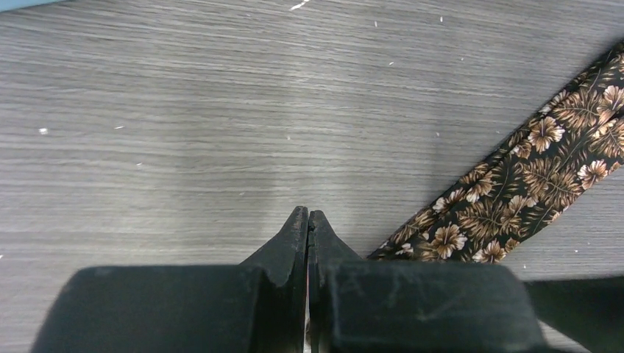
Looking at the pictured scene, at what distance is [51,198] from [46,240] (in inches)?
0.91

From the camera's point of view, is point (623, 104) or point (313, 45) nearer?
point (313, 45)

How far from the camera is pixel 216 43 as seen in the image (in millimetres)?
173

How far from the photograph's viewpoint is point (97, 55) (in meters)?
0.164

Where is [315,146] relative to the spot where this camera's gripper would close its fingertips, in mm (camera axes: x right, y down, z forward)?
(5, -37, 41)

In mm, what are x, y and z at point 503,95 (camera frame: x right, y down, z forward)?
(127, -55, 208)

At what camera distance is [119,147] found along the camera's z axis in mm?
171

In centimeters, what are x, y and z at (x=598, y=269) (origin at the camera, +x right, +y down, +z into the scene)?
(22.1, 7.0, 24.2)

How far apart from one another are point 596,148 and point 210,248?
26.6 cm

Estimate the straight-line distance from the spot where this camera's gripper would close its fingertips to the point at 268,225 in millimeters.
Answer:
50

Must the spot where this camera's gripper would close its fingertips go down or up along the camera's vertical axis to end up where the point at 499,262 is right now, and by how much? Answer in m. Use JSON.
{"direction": "down", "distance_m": 0.042}

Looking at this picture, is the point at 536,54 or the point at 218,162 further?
the point at 536,54

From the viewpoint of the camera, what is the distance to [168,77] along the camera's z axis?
171mm

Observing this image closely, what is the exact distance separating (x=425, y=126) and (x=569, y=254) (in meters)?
0.155

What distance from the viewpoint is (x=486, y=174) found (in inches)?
8.11

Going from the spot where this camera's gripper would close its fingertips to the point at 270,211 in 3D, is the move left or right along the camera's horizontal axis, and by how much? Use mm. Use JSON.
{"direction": "left", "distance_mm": 22}

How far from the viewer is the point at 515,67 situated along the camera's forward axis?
0.207 metres

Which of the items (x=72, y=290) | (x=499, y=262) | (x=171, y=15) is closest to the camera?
(x=72, y=290)

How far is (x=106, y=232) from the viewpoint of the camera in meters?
0.176

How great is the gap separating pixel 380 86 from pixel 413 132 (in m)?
0.036

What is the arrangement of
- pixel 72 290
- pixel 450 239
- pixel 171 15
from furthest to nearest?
pixel 450 239
pixel 171 15
pixel 72 290

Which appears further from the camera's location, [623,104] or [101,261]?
[623,104]

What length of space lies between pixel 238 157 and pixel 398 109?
101 mm

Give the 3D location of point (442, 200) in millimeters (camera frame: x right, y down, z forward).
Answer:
(85, 14, 205)

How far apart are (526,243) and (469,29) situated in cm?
15.4

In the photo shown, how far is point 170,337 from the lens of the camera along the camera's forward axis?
3.0 centimetres

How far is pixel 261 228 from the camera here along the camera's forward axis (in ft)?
0.627
